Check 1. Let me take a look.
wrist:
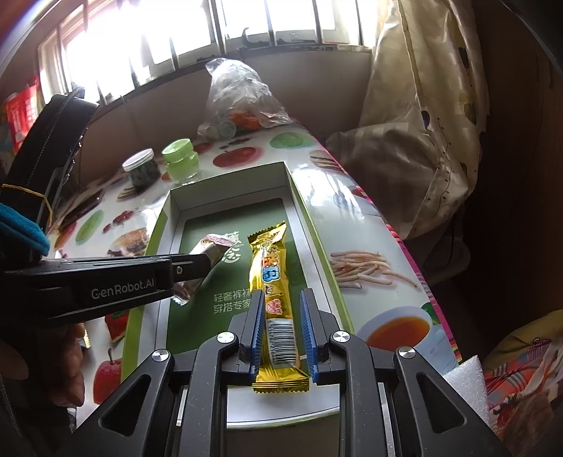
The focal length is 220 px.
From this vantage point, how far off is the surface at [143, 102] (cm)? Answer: 45.2cm.
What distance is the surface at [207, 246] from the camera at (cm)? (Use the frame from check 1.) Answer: 17.4cm.
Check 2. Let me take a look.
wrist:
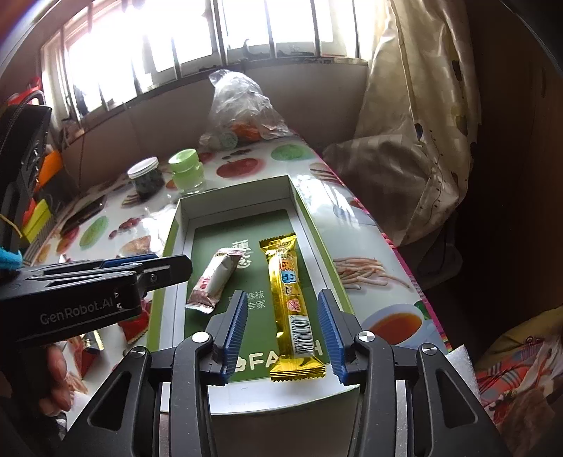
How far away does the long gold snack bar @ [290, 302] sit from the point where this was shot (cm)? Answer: 15.1cm.
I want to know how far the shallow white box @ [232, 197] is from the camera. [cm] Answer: 27.2cm.
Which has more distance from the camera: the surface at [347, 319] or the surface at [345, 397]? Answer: The surface at [345, 397].
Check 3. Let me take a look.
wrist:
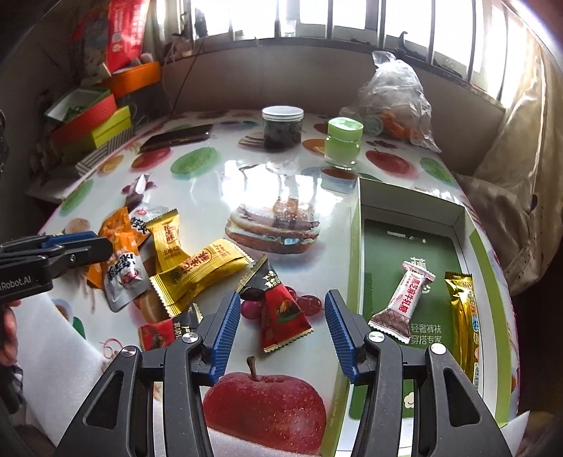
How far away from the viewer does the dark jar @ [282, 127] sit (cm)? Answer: 32.1cm.
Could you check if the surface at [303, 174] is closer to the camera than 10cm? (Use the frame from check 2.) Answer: No.
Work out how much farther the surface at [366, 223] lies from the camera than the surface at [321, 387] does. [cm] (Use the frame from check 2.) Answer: 11.3cm.
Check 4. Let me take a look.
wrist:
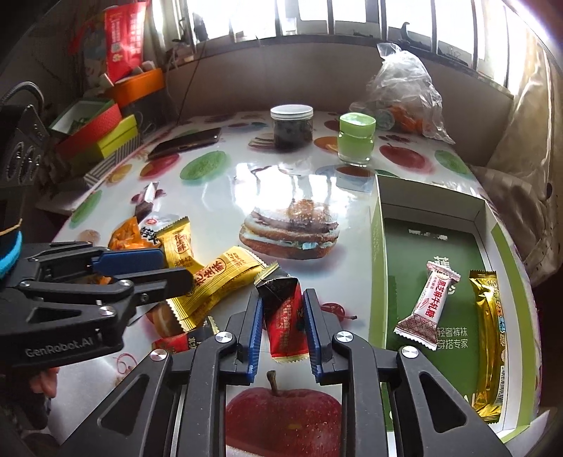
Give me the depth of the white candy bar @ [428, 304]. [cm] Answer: 11.9cm.
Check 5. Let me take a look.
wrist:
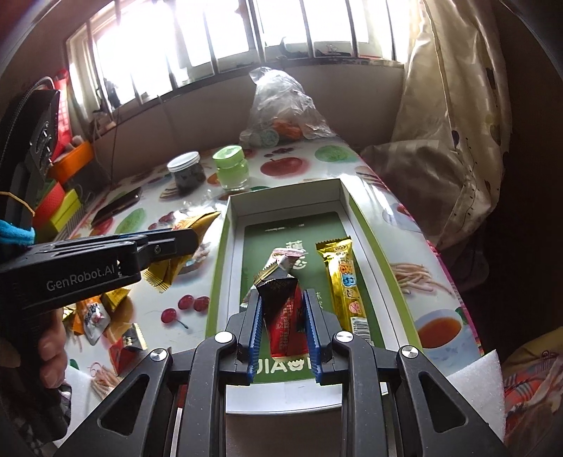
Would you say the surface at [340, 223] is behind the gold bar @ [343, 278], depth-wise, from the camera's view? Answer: Yes.
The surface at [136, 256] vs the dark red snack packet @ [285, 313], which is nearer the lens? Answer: The surface at [136, 256].
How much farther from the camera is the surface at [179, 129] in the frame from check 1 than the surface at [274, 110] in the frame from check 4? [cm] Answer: 22.6cm.
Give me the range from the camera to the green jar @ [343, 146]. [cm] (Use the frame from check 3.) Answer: 27.9cm.
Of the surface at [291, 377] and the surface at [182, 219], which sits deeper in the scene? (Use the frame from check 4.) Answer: The surface at [182, 219].
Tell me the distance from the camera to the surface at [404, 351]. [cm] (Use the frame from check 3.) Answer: 6.8cm.
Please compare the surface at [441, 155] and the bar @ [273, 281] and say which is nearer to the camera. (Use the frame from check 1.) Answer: The bar @ [273, 281].
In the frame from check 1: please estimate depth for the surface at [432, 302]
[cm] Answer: 13.6cm.
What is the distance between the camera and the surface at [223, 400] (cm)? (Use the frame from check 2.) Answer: 12.1cm.
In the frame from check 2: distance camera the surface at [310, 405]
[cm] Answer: 11.1cm.
